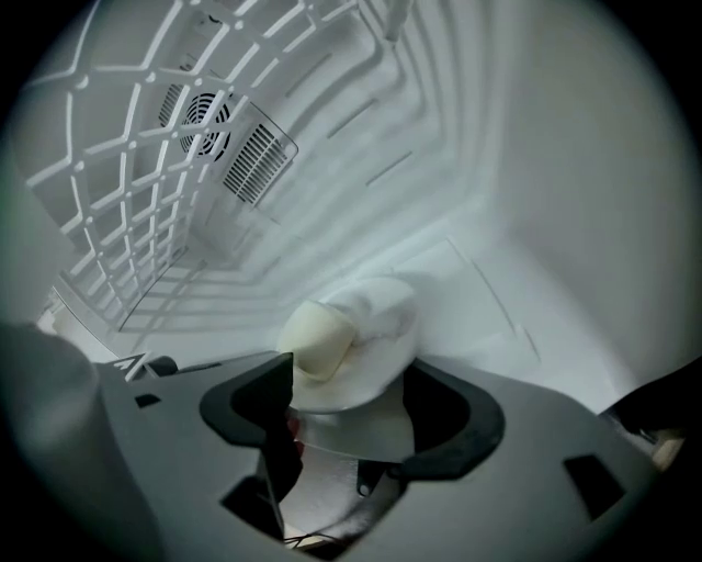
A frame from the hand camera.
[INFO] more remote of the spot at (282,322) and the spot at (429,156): spot at (282,322)
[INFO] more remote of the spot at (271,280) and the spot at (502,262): spot at (271,280)
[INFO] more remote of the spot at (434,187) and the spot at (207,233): spot at (207,233)
